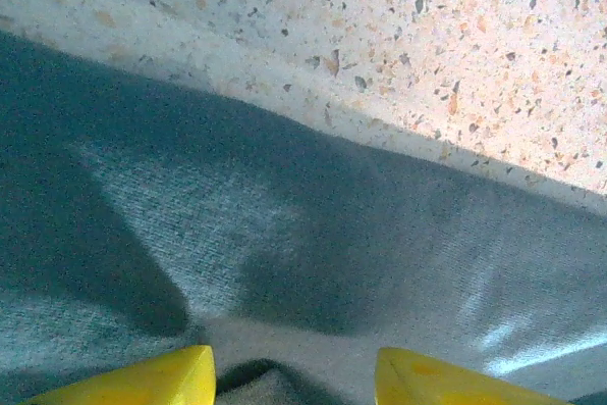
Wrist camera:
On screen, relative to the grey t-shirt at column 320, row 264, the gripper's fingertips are lower.
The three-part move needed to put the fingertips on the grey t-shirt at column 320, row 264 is 0.7 cm to the right, 1.5 cm up and 2.2 cm forward.
